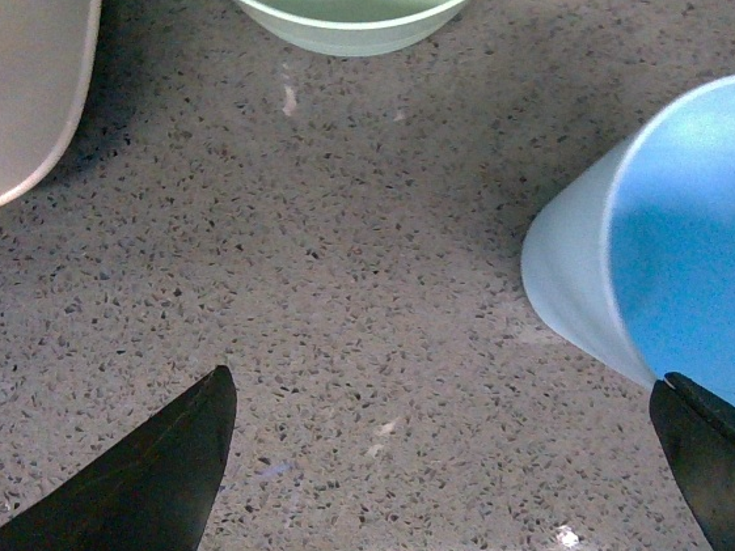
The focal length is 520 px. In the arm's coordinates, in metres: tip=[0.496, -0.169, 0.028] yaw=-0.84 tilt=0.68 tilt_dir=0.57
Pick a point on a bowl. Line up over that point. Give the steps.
Bowl: at (333, 5)
Where the gripper would land: (382, 373)
Gap right in the picture ≈ -0.022 m
Gap up in the picture ≈ 0.131 m
Picture right, in the arm's axes = (cos(yaw), sin(yaw)) = (cos(-0.84), sin(-0.84)) = (0.667, -0.745)
Picture up, in the arm's axes = (-sin(yaw), cos(yaw)) = (0.745, 0.667)
Move = gap right * picture right + gap up * picture up = -0.022 * (0.667, -0.745) + 0.131 * (0.745, 0.667) = (0.083, 0.104) m
Target = tip + move = (0.496, -0.169) + (0.083, 0.104) = (0.579, -0.065) m
Distance to move = sqrt(0.083^2 + 0.104^2) = 0.133 m
Lined up before moving (within 0.02 m)? 0.133 >= 0.02, so no
